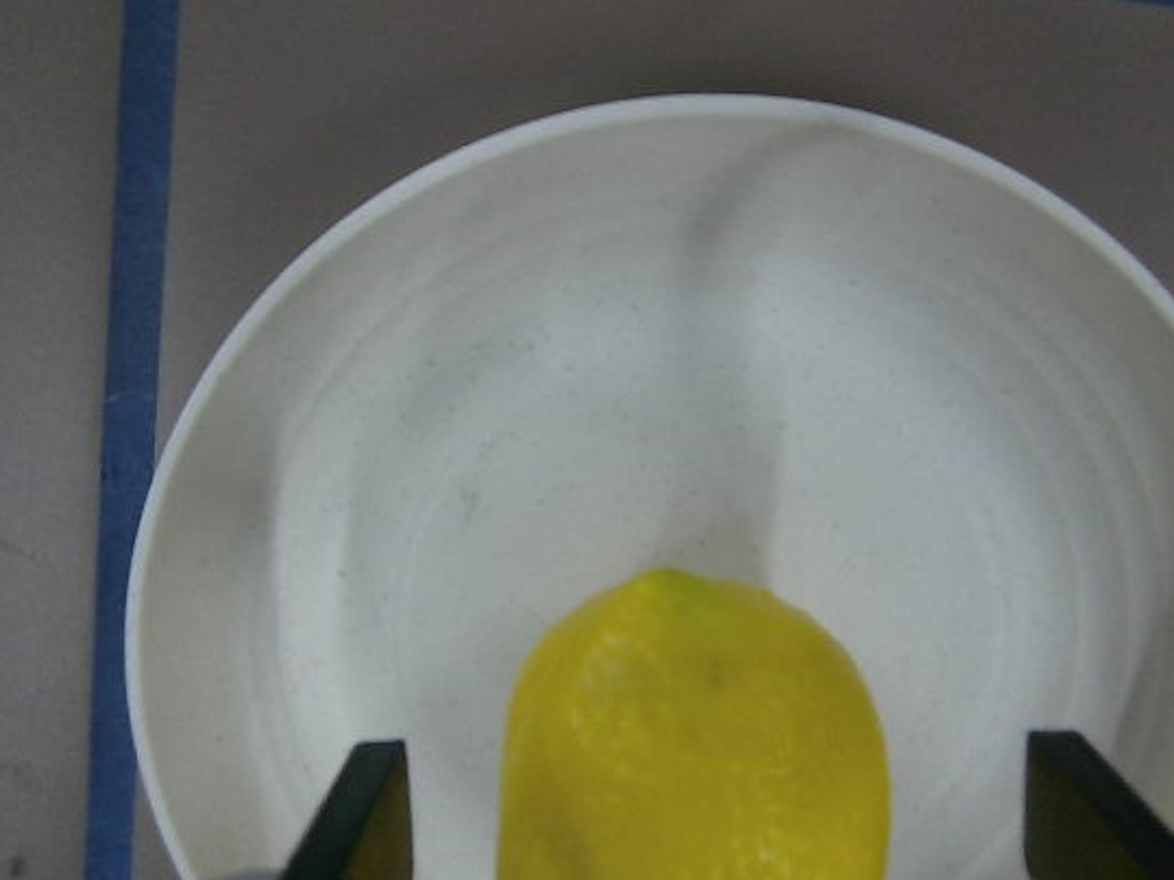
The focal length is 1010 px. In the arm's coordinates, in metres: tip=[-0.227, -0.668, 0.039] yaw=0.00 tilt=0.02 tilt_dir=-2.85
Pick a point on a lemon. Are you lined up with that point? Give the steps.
Lemon: at (698, 765)
Going straight down, the gripper lands at: (710, 758)
Error right in the image: about -0.003 m
Error up in the image: about 0.010 m
Image right, in the arm's axes = (cos(yaw), sin(yaw)) = (cos(0.00), sin(0.00)) = (1.000, 0.000)
Image up, in the arm's axes = (-sin(yaw), cos(yaw)) = (0.000, 1.000)
Move = error right * image right + error up * image up = -0.003 * (1.000, 0.000) + 0.010 * (0.000, 1.000) = (-0.003, 0.010) m
Target = tip + move = (-0.227, -0.668) + (-0.003, 0.010) = (-0.230, -0.658) m
Length of the move = sqrt((-0.003)^2 + 0.010^2) = 0.010 m
Lined up (within 0.02 m)? 0.010 < 0.02, so yes
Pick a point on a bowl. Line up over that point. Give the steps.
Bowl: at (793, 349)
Going straight down, the gripper lands at: (710, 758)
Error right in the image: about 0.017 m
Error up in the image: about 0.062 m
Image right, in the arm's axes = (cos(yaw), sin(yaw)) = (cos(0.00), sin(0.00)) = (1.000, 0.000)
Image up, in the arm's axes = (-sin(yaw), cos(yaw)) = (0.000, 1.000)
Move = error right * image right + error up * image up = 0.017 * (1.000, 0.000) + 0.062 * (0.000, 1.000) = (0.017, 0.062) m
Target = tip + move = (-0.227, -0.668) + (0.017, 0.062) = (-0.210, -0.606) m
Length of the move = sqrt(0.017^2 + 0.062^2) = 0.064 m
Lined up already (within 0.02 m)? 0.064 >= 0.02, so no
